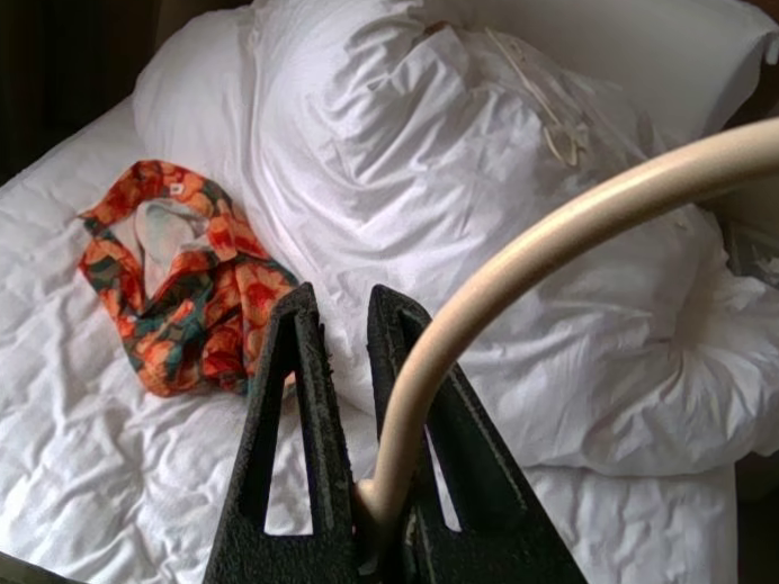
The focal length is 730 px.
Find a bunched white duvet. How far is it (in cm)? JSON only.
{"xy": [572, 342], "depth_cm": 87.4}
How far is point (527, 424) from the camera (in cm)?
89.5
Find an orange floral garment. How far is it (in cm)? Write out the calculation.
Position in the image: (182, 289)
Opposite edges: (117, 331), (251, 227)
Size in pixels = sqrt((251 - 117)^2 + (331 - 227)^2) = 170 px
Real size ≈ 22.8 cm
Distance from the camera = focal length * real size / size in pixels = 730 * 22.8 / 170 = 97.9 cm
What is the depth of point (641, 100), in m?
1.181
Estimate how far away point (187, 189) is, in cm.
103.2
